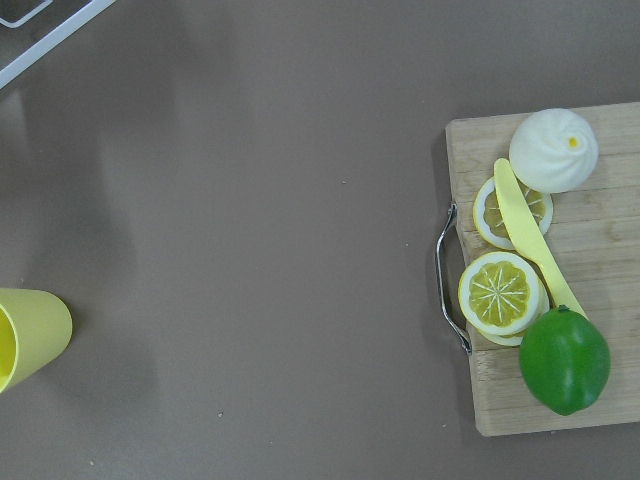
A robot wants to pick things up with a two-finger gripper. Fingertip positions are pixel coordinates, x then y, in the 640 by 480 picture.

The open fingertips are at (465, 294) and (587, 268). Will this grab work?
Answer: No

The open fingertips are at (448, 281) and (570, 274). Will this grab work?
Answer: Yes

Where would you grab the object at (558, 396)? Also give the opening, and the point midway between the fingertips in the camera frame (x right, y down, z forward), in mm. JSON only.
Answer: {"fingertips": [[448, 278], [571, 274]], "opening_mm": 90, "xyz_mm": [140, 25, 343]}

